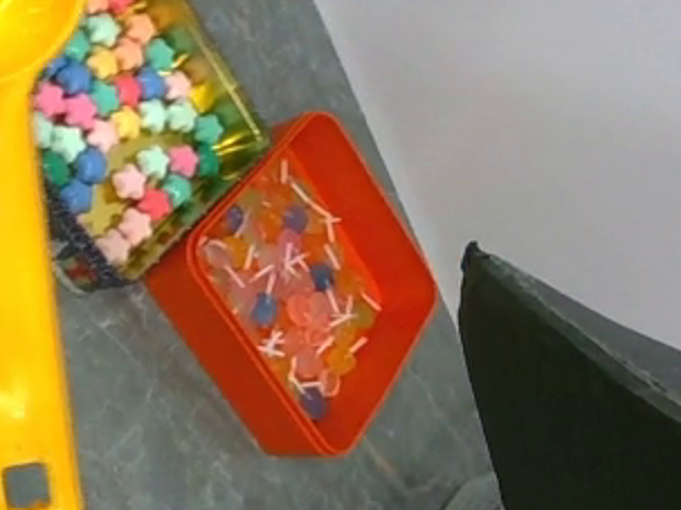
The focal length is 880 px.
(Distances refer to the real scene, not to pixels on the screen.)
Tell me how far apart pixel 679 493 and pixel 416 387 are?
0.68 metres

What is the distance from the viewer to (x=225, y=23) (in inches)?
26.18

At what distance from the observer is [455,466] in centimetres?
78.0

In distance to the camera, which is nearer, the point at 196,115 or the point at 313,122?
the point at 196,115

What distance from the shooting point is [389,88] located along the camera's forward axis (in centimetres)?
76.6

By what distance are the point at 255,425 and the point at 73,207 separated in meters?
0.20

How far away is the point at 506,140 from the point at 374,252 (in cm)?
14.2

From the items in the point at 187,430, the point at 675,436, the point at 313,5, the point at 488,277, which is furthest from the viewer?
the point at 313,5

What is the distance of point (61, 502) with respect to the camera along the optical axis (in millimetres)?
216

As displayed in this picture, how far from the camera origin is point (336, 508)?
0.67 m

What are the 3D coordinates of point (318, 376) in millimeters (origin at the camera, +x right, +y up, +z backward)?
(-18, -87, -661)

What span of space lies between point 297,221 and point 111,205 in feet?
0.56

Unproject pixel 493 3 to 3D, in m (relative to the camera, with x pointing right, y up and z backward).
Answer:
(0.118, 0.195, -0.685)

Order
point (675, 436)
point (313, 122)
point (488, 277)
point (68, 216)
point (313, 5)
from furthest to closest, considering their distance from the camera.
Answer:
point (313, 5), point (313, 122), point (68, 216), point (488, 277), point (675, 436)

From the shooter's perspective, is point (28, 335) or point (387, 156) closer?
point (28, 335)

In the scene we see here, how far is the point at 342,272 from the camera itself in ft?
2.31

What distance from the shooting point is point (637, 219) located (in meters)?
0.70

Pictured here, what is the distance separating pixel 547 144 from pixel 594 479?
24.88 inches

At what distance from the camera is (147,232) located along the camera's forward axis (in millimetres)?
554

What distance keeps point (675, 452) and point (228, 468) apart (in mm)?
536

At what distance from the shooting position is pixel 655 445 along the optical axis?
0.302 feet

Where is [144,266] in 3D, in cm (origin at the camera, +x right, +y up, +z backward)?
(-11.7, -0.7, -51.9)

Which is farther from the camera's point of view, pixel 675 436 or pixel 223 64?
pixel 223 64
